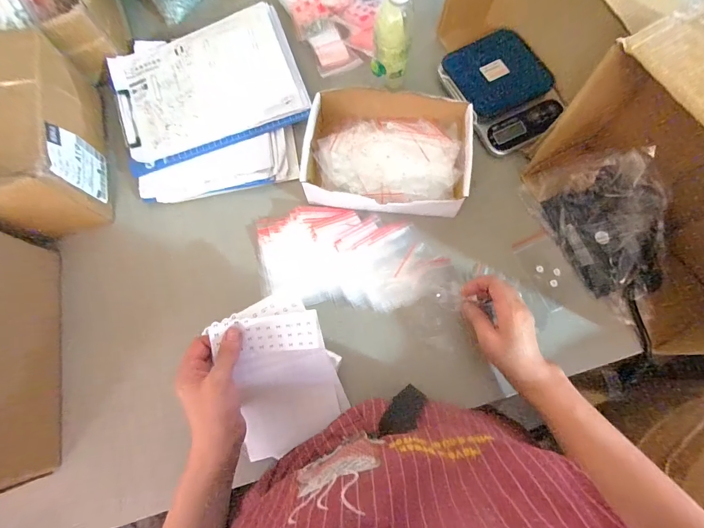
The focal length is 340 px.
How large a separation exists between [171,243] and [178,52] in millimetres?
337

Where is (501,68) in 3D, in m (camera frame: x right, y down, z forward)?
(0.244, -0.318, 0.558)

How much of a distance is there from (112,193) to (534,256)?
2.178 feet

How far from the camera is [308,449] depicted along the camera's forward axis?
0.371m

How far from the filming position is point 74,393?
46.9 cm

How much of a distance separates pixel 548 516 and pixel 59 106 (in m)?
0.706

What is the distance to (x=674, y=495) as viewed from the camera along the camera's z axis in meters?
0.318

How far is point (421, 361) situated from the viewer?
479mm

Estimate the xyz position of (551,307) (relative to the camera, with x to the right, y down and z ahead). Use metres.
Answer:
(0.284, 0.063, 0.482)

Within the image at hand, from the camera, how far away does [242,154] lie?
1.834 feet

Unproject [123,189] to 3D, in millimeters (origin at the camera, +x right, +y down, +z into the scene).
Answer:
(-365, -119, 554)

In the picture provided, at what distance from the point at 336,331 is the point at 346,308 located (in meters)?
0.035

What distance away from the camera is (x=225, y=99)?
559mm

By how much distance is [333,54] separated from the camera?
611 millimetres

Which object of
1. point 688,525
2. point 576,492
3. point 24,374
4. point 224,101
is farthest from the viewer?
point 224,101

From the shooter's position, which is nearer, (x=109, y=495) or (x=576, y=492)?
(x=576, y=492)

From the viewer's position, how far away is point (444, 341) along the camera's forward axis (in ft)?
1.558

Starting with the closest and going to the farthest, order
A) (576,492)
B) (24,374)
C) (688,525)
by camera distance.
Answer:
(576,492) < (688,525) < (24,374)

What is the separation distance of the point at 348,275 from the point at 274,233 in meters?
0.128

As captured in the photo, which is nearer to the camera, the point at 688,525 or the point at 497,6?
the point at 688,525

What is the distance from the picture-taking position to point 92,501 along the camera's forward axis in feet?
1.564

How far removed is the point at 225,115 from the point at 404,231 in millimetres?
343
